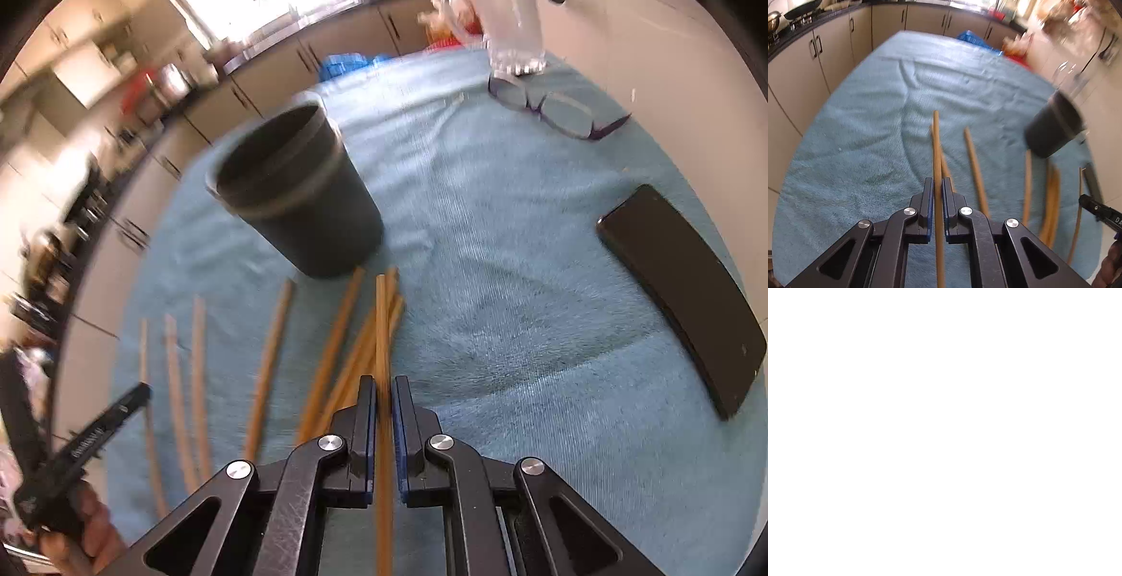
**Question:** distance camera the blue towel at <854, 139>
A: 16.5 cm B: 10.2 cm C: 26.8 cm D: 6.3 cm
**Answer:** A

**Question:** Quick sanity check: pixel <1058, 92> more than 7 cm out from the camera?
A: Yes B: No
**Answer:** A

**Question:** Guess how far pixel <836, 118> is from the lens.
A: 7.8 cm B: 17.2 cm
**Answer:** B

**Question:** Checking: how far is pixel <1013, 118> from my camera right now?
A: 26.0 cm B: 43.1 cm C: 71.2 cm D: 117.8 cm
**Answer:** A

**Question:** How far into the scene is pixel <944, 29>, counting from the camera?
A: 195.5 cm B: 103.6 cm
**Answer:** B

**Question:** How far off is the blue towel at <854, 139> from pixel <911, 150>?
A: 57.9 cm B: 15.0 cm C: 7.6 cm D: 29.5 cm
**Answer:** C

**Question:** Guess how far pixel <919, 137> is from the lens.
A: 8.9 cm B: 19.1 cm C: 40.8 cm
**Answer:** B

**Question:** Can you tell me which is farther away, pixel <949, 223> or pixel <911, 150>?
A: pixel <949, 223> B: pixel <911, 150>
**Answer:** B

